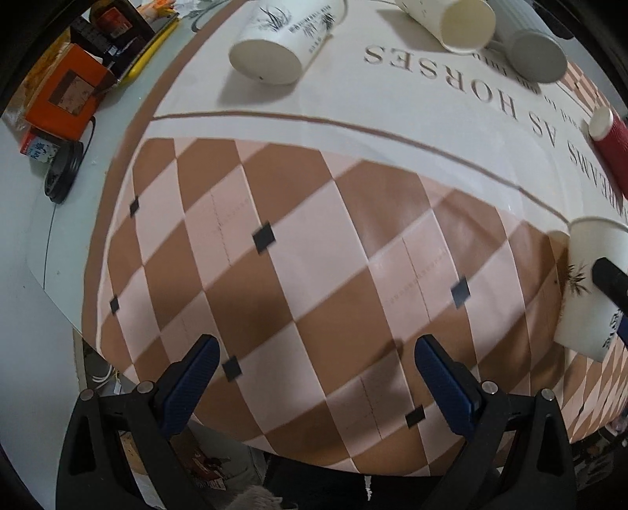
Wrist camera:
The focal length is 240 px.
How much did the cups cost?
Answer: The photo doesn't show what the cups cost.
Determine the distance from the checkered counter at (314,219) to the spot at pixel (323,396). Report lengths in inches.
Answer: 4 inches
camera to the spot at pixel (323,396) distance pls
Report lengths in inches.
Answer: 5 inches
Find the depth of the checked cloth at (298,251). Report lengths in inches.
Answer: 5 inches
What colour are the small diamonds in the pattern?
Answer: The small diamonds are dark grey.
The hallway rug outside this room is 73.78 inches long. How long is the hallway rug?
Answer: 73.78 inches
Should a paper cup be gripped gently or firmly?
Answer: Gently
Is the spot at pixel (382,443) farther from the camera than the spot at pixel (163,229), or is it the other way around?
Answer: The spot at pixel (163,229)
